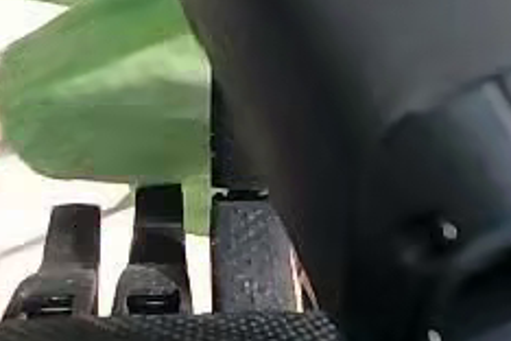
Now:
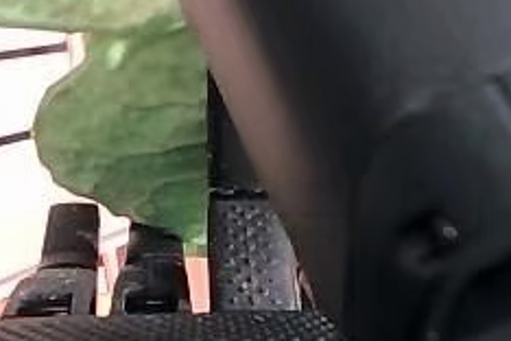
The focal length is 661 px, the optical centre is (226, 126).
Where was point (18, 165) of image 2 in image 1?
hidden
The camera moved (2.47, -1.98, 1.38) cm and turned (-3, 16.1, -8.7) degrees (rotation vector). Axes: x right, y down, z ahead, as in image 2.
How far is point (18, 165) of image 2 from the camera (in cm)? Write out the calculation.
In image 1: hidden, so can't triangulate
Depth by eye ≈ 58.3 cm
